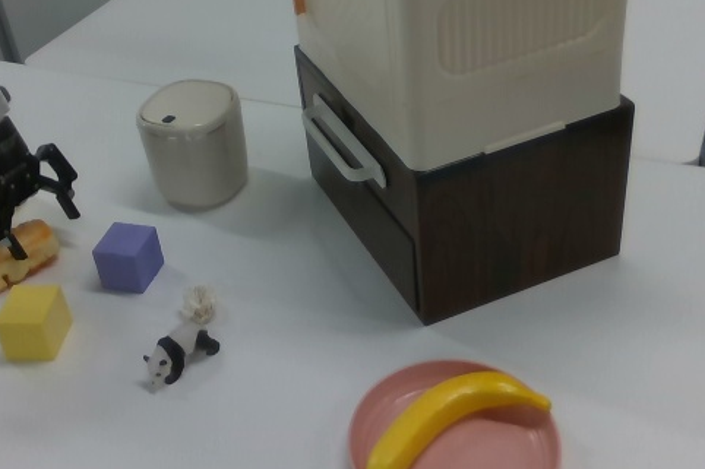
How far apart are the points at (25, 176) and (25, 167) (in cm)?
1.5
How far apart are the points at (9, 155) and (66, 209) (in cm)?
12.6
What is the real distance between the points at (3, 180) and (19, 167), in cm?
2.8
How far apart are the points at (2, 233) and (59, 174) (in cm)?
12.1
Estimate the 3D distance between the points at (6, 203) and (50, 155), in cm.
9.1
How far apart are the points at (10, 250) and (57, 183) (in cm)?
10.7
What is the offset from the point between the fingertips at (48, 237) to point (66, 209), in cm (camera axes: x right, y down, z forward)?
1.7, -3.5, 2.5
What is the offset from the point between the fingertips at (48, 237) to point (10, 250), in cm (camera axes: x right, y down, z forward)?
-3.5, 1.2, -4.6
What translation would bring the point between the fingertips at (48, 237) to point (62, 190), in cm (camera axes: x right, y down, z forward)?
1.5, -6.1, 0.7
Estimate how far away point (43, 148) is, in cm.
115.9
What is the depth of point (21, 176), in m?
1.125
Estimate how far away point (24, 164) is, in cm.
113.0
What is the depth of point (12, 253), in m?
1.112
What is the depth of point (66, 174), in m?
1.171
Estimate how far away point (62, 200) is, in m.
1.176
